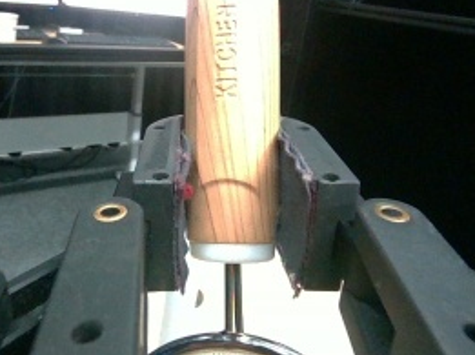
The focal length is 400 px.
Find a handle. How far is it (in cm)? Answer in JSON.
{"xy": [233, 84], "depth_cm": 9.6}
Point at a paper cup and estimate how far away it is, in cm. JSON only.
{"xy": [2, 24], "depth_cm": 112.8}
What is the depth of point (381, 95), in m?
1.320
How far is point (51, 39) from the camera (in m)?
1.219
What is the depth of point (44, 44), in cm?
98.8
